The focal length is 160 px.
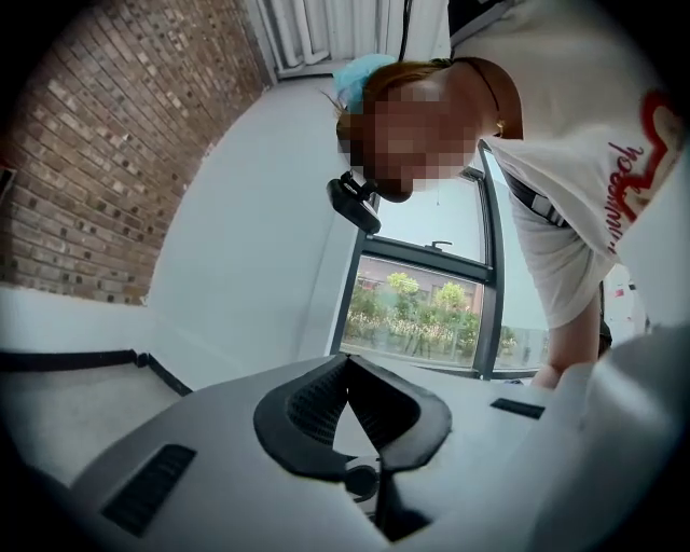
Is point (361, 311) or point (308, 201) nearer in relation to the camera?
point (308, 201)

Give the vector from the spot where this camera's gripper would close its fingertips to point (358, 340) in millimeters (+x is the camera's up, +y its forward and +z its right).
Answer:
(-324, 798, 58)

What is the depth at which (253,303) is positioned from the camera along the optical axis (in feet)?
1.905

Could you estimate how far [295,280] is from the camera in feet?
1.931

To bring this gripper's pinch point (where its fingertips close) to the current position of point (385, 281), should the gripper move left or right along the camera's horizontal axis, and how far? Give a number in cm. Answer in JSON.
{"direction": "right", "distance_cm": 22.2}

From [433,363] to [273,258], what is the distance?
3.429 ft

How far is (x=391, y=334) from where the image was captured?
903mm

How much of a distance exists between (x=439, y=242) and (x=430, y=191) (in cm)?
39.6

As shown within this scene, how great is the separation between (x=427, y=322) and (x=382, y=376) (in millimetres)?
975

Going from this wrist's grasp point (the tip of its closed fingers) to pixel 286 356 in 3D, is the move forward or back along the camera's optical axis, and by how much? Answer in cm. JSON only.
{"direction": "forward", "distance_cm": 42.8}

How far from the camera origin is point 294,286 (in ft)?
1.919

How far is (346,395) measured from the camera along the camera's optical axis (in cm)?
9.6

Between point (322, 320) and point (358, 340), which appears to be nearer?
point (322, 320)

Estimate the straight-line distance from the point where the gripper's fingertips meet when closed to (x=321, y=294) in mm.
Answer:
473

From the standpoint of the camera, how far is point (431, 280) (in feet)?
3.074

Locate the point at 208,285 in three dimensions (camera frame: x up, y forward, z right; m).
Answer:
(-0.042, 0.605, -0.631)

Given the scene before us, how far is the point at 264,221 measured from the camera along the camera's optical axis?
2.117 feet

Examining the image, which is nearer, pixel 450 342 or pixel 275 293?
pixel 275 293

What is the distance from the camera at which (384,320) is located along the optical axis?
36.17 inches

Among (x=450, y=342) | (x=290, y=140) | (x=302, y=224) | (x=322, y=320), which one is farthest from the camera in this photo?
(x=450, y=342)

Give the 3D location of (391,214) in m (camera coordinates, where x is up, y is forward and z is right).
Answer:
(0.397, 0.976, 0.286)

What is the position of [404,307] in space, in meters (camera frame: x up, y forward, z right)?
(-0.190, 0.923, 0.344)

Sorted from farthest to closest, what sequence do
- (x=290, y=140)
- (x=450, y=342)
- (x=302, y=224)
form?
1. (x=450, y=342)
2. (x=290, y=140)
3. (x=302, y=224)

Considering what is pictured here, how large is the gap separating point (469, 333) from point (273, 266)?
118.9 centimetres

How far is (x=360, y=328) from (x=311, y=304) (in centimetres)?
45.6

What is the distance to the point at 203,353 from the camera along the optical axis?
0.547 m

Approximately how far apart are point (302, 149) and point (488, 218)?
1307mm
